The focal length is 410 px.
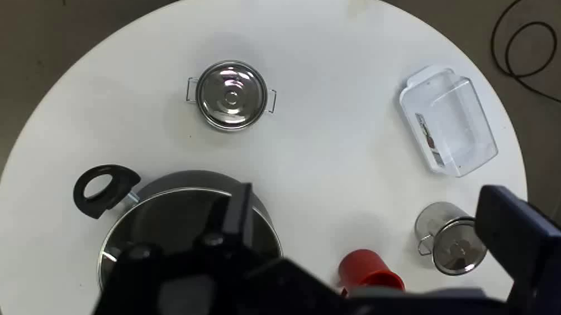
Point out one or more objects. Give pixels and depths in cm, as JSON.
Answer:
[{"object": "canister", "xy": [433, 221], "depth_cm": 69.1}, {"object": "lidded pot", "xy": [196, 179], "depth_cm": 59.1}, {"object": "wide gap parts tin", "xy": [231, 96], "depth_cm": 58.0}, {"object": "cup", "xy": [361, 266], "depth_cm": 68.2}]

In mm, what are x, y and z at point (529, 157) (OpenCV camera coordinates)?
(959, 0, 1563)

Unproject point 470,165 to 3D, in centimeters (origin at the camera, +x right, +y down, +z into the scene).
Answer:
(29.5, 1.2, 63.1)

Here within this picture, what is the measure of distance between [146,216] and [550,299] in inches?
23.12

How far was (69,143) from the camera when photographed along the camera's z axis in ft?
1.977

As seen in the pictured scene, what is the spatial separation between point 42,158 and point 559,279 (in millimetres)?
656

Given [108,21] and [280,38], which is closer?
[280,38]

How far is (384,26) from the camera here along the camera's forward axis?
2.027 feet

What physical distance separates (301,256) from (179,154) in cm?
27.4

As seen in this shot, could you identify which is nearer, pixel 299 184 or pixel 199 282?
pixel 199 282

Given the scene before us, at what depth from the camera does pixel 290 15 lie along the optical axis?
0.597m

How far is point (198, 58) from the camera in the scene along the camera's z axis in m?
0.596

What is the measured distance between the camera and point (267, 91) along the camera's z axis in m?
0.619

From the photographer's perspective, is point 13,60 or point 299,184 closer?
point 299,184

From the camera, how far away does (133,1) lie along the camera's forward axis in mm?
1242

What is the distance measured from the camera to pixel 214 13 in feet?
1.914

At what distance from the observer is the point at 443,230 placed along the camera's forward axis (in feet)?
2.131
